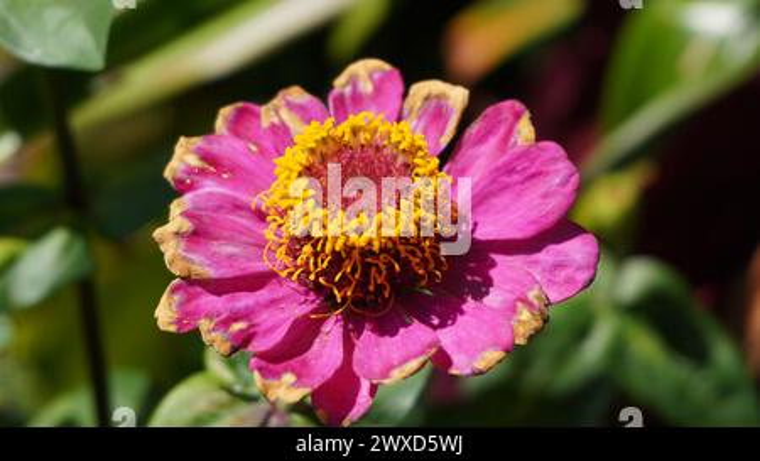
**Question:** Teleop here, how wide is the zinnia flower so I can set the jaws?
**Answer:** Roughly 60 mm.

